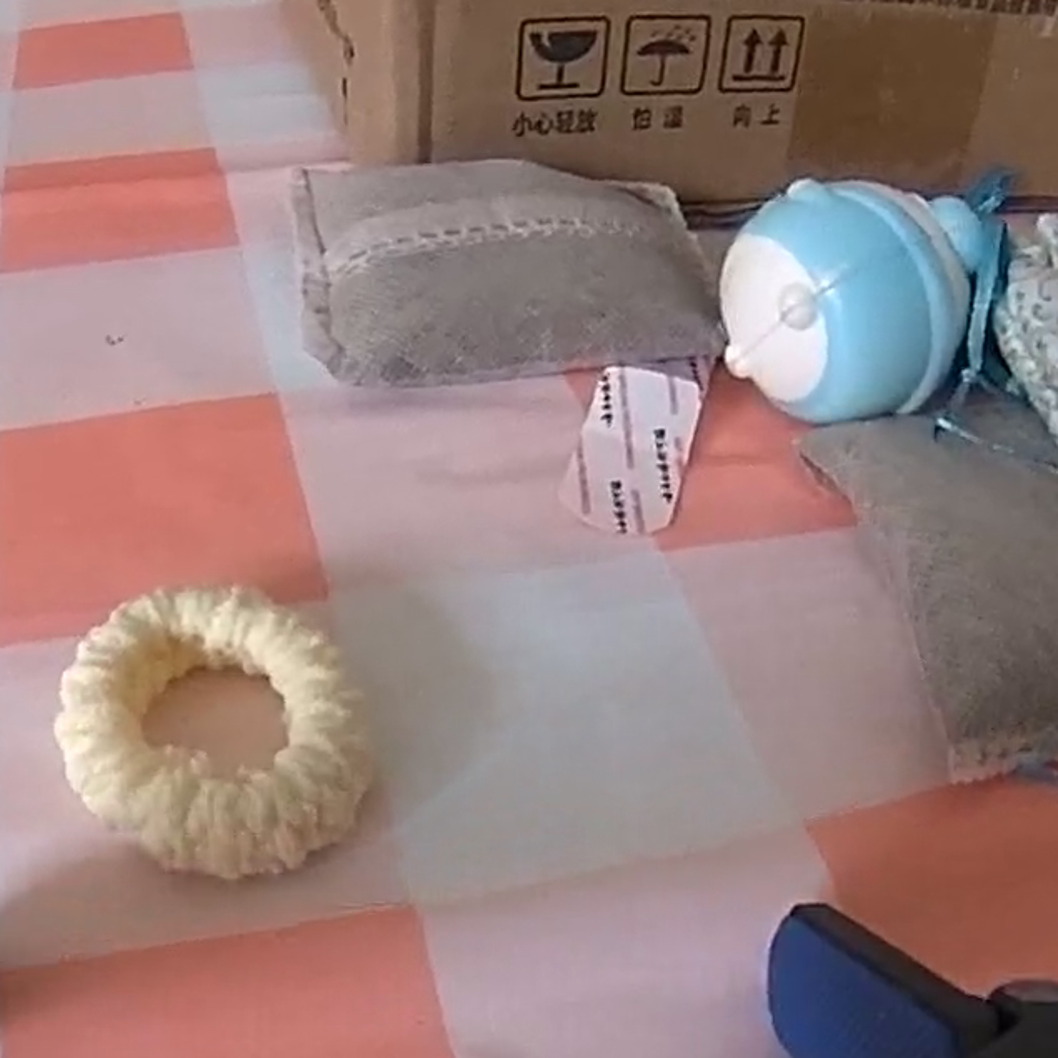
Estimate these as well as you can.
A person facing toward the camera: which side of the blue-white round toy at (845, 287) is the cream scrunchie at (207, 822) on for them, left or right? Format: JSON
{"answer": "right"}

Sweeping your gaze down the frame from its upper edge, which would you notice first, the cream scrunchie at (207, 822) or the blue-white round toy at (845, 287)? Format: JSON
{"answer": "the blue-white round toy"}

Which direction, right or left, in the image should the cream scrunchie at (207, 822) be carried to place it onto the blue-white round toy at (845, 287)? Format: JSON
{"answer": "right"}

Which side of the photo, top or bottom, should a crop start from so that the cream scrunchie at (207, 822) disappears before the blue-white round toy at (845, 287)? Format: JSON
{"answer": "bottom"}

